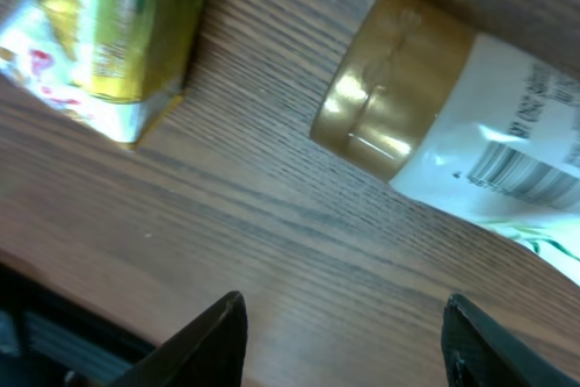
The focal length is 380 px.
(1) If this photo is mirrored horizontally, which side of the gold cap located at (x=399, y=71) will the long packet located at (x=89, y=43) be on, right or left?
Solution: Right
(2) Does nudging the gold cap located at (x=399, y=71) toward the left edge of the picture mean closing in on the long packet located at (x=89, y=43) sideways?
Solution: Yes
